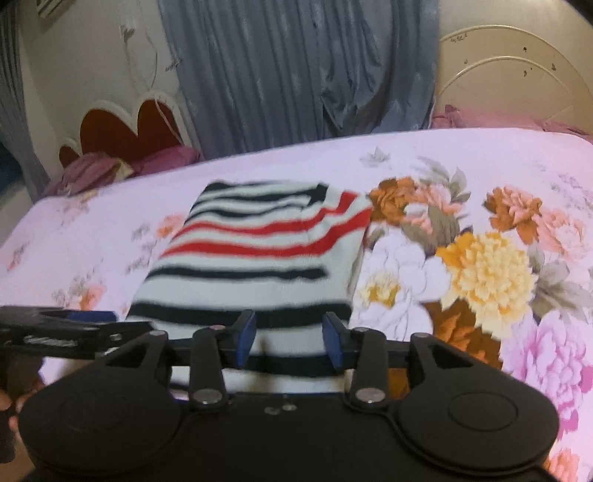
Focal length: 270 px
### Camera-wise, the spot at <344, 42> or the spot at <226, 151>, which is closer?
spot at <344, 42>

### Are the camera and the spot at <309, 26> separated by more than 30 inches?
Yes.

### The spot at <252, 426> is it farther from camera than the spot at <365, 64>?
No.

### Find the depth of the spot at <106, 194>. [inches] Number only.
23.8

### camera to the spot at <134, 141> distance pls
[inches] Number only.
62.9

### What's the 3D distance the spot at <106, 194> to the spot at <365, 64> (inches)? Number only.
47.8

